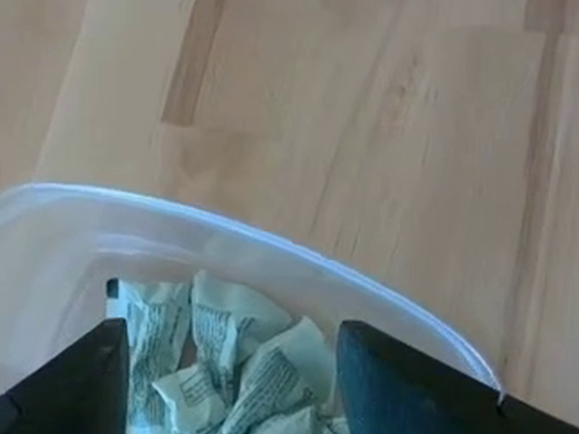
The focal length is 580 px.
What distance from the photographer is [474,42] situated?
195mm

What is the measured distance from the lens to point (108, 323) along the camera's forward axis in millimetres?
100

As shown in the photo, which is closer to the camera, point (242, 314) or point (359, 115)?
point (242, 314)

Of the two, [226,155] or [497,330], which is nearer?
[497,330]

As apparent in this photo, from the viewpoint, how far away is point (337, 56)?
0.199 m

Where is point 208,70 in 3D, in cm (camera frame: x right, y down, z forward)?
(-2.9, -5.1, 20.3)

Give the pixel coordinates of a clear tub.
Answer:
(17, 311)

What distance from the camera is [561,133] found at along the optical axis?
18.4 cm

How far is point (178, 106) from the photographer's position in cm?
20.0

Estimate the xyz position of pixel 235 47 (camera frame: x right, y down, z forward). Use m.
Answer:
(-0.019, -0.059, 0.204)

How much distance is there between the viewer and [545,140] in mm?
184

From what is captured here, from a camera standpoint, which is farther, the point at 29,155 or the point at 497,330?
the point at 29,155

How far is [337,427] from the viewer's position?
15.8 cm

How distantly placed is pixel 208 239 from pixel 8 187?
0.264 feet

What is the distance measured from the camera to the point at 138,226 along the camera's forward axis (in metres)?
0.190

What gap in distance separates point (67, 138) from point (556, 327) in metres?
0.165

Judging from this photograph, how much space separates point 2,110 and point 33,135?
0.062 feet

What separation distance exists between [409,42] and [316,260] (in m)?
0.077
